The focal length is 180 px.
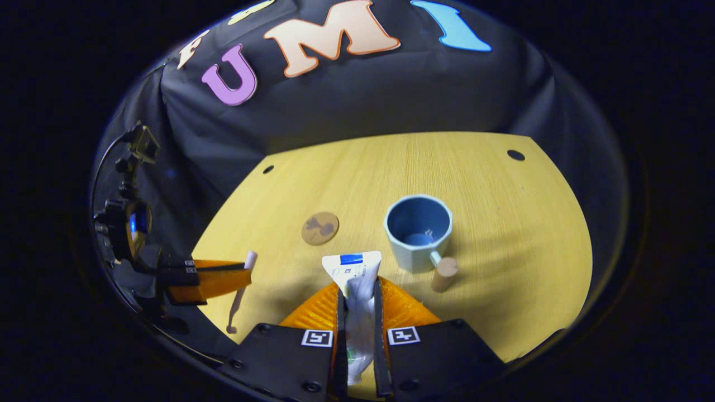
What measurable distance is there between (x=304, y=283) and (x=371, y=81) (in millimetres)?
601

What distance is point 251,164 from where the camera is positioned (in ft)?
2.421

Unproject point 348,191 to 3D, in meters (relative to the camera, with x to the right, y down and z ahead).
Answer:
(-0.023, -0.037, 0.421)

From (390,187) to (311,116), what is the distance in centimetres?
41.0

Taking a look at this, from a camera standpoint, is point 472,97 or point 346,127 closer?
point 472,97

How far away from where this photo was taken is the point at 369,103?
47.5 cm

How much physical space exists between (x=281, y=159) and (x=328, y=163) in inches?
11.20

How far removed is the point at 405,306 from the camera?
0.092 metres

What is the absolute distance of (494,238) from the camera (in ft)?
0.776

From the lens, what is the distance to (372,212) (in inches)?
14.05

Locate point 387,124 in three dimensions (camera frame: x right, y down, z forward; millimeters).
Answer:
(98, -304, 533)

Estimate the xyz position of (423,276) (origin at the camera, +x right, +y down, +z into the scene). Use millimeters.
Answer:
(97, 121, 238)

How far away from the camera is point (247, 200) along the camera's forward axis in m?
0.537

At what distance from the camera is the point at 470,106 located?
398 mm

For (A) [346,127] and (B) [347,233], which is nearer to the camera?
(B) [347,233]

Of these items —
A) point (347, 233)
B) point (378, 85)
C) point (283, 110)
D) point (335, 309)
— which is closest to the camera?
point (335, 309)

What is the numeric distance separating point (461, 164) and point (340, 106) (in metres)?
0.415

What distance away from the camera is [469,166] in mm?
371

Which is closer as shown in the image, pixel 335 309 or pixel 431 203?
pixel 335 309

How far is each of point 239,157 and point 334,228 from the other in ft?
2.296

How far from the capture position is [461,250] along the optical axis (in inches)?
9.71

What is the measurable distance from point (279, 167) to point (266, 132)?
0.589 feet

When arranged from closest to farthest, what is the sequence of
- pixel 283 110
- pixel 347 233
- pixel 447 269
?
pixel 447 269
pixel 347 233
pixel 283 110
